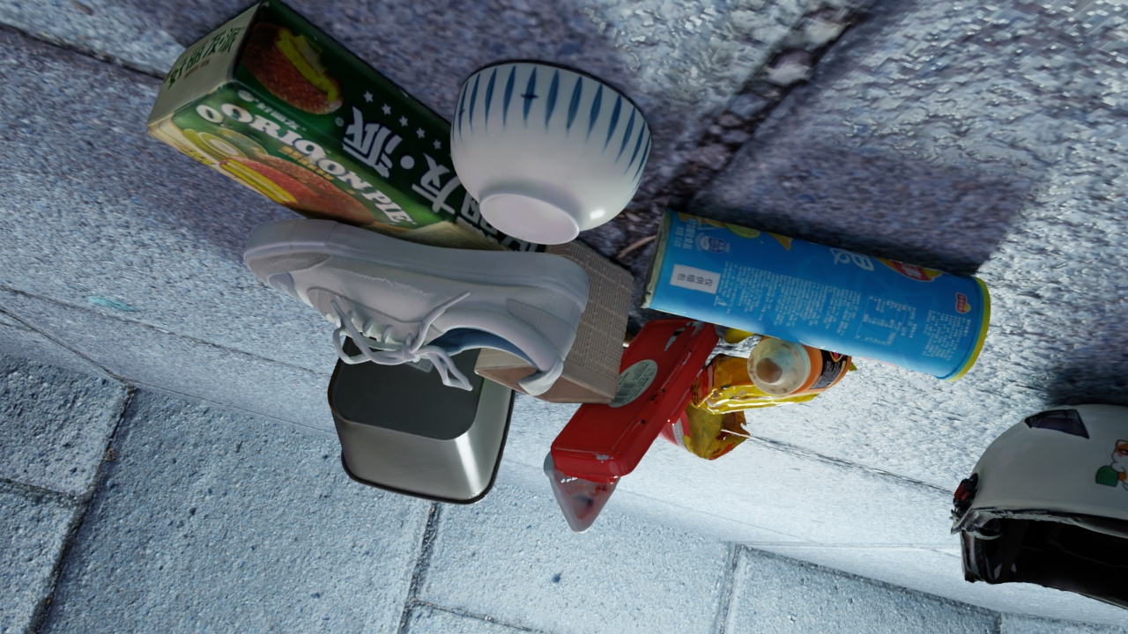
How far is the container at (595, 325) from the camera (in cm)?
65.3
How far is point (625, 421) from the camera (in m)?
0.653
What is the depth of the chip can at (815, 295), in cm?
53.6
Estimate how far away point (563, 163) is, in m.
0.432
